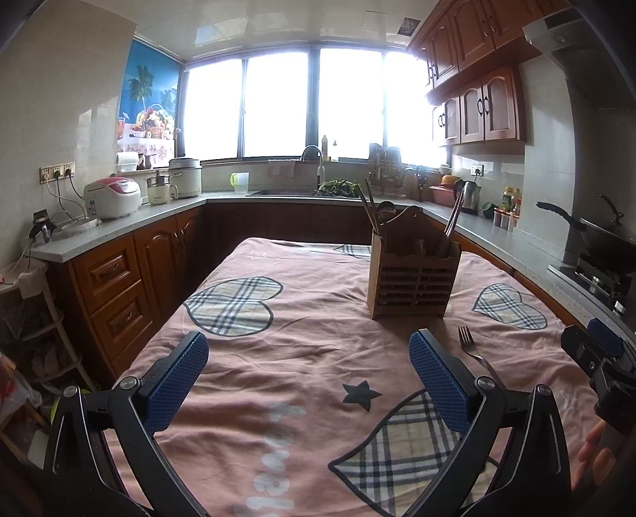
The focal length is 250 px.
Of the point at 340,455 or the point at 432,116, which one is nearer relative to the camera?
the point at 340,455

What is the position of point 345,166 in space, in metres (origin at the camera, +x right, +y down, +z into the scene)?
(0.320, -0.776, 1.889)

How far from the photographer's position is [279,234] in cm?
156.9

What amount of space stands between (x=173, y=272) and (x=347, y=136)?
1.788m

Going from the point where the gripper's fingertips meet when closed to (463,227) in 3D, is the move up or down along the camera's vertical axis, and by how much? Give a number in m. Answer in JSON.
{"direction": "up", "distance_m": 0.184}

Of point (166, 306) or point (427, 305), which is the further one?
point (166, 306)

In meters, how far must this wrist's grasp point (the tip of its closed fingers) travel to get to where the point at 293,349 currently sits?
0.206

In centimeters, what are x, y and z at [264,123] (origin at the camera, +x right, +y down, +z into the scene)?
(-38.6, -129.0, 202.1)

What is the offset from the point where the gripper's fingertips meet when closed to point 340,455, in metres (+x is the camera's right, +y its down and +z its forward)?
(0.032, 0.145, 0.043)

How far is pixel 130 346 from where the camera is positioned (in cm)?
86.0

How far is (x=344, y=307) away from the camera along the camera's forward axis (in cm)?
42.6

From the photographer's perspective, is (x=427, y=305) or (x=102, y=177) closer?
(x=427, y=305)

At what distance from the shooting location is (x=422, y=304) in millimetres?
384

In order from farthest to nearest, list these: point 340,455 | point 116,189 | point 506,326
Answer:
1. point 116,189
2. point 506,326
3. point 340,455

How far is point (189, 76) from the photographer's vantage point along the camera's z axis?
6.019ft

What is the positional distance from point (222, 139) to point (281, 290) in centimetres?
217.3

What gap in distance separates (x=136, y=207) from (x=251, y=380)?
126.8 centimetres

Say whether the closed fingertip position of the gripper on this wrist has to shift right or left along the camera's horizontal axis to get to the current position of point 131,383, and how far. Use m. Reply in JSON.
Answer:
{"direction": "left", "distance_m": 0.059}

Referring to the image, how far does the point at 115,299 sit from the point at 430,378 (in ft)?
3.648

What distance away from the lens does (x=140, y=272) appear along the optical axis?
3.151ft

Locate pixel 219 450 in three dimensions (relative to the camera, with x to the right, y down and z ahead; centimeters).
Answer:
(-8.2, 17.8, 16.9)

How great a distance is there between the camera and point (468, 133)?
3.776 ft

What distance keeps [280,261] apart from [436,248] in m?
0.373

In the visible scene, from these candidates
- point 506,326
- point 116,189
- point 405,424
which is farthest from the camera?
point 116,189

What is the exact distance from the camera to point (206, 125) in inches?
80.62

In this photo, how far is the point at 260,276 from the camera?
0.524 meters

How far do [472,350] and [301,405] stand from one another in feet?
0.890
